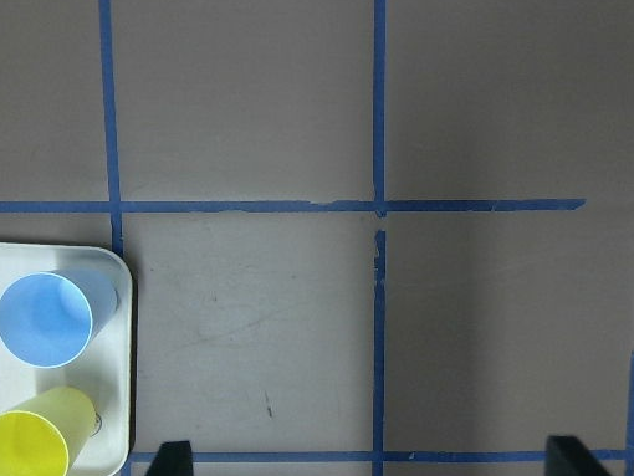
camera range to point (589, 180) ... 51.6 centimeters.
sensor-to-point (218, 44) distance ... 50.6 centimeters.
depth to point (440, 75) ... 50.7 centimeters.
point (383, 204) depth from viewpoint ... 52.0 centimeters.
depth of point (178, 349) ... 53.7 centimeters.
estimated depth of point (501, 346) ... 53.4 centimeters.
